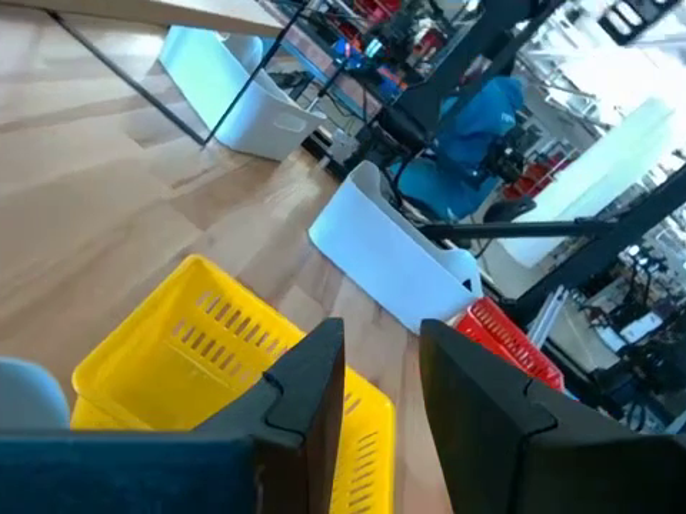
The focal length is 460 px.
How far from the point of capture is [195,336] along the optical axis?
10.83 inches

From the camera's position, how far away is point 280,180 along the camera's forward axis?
0.577 m

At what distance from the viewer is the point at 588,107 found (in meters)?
3.510

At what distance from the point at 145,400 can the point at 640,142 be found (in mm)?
4009

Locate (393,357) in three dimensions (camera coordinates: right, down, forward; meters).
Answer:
(0.050, 0.099, 0.454)

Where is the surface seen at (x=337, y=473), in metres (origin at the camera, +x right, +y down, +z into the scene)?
(-0.003, 0.127, 0.270)

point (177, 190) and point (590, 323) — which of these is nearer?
point (177, 190)

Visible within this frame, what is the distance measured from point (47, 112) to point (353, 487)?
35.2 centimetres

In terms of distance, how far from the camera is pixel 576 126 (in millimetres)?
3563

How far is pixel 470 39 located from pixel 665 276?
334.5 centimetres

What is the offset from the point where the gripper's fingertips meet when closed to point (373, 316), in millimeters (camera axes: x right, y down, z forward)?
(21, 42, 377)

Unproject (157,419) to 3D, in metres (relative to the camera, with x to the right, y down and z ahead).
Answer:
(-0.096, 0.084, 0.239)

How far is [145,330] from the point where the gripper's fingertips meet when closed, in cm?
17.0

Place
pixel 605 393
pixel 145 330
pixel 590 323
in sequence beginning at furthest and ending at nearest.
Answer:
pixel 590 323, pixel 605 393, pixel 145 330

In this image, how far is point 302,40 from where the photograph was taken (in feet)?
5.958

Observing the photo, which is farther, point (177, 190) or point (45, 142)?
point (177, 190)

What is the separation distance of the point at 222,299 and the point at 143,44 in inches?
18.52

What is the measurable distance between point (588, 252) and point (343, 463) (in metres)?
0.619

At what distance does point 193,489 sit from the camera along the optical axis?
3.5 centimetres

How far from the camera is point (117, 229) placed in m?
0.320

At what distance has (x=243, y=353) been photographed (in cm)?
27.7

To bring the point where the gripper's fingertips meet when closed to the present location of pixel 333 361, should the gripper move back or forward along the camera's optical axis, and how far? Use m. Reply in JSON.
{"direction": "back", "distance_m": 0.028}

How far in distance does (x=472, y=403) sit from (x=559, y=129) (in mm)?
4023

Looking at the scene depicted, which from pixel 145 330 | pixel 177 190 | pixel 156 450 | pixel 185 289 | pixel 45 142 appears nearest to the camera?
pixel 156 450

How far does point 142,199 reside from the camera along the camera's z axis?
0.362 metres

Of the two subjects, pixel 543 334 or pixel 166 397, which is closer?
pixel 166 397

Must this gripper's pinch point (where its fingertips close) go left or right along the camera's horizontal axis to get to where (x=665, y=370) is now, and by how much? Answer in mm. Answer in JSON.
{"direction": "right", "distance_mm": 548}
